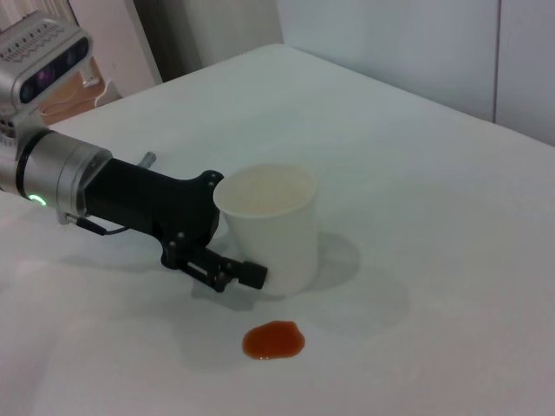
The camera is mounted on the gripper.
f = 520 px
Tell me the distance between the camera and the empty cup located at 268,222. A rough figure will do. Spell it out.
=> three hundred forty-eight millimetres
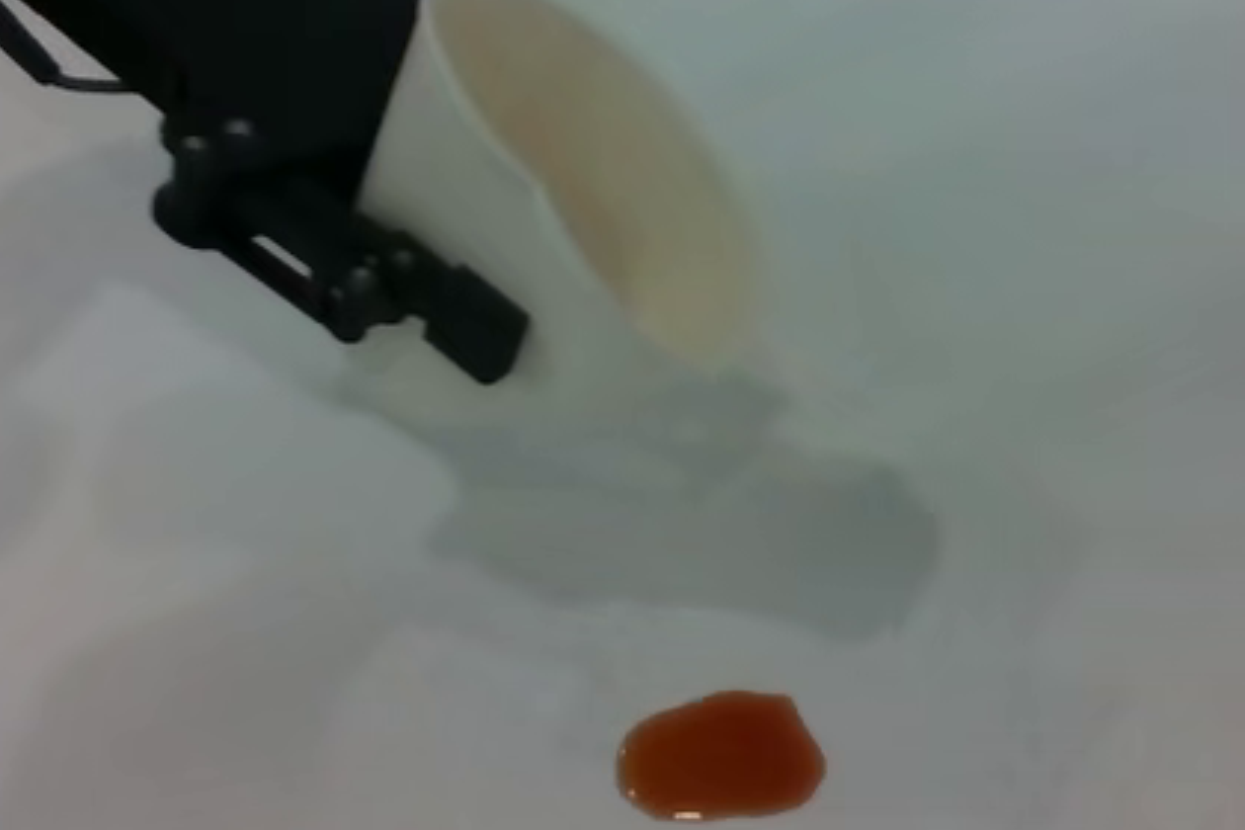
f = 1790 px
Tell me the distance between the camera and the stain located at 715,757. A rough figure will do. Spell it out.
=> three hundred seventy-four millimetres
